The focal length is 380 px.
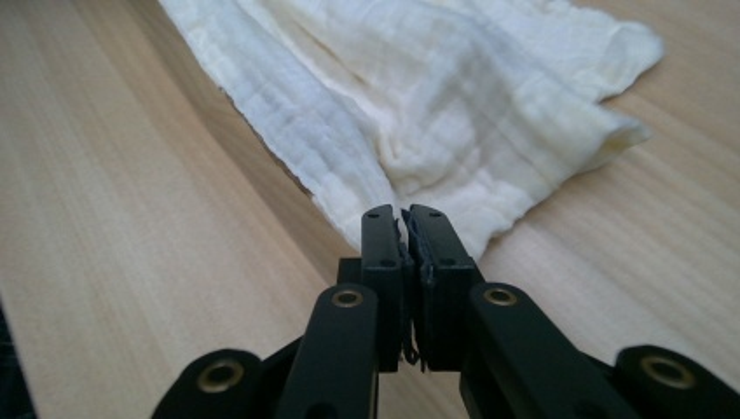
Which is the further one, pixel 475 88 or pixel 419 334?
pixel 475 88

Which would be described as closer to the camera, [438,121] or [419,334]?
[419,334]

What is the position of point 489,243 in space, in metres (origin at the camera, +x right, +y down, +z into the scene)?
(0.042, 0.012, 0.131)

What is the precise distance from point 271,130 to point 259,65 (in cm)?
3.3

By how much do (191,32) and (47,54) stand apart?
93 millimetres

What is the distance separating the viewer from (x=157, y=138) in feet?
0.559

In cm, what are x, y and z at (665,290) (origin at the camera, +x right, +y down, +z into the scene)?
(9.8, 2.7, 12.4)

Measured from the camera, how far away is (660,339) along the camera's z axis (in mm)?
118

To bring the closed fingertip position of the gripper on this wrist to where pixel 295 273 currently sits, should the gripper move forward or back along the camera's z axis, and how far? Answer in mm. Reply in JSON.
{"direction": "forward", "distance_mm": 25}

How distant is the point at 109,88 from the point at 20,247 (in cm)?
8.4

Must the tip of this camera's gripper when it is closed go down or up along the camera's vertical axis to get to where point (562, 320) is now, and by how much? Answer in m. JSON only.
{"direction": "down", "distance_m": 0.030}

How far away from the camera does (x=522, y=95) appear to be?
0.142m

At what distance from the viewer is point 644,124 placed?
0.152 m

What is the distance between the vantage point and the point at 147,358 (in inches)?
5.05

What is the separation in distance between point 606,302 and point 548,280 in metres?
0.019

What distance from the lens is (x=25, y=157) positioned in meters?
0.172

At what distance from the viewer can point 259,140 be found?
0.540 ft

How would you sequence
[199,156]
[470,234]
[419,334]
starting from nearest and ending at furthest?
[419,334] → [470,234] → [199,156]

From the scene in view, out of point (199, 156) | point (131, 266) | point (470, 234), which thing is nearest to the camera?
point (470, 234)

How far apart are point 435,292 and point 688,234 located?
115mm

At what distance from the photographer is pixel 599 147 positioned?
0.118 m

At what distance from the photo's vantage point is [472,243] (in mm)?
122

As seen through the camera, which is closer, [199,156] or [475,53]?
[475,53]

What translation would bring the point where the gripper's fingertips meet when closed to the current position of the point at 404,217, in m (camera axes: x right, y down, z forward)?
(0.000, -0.004, -0.014)

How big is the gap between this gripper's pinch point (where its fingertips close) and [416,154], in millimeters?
39

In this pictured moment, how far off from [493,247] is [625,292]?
0.045 meters

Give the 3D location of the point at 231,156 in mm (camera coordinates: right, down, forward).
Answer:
(-59, -23, 163)
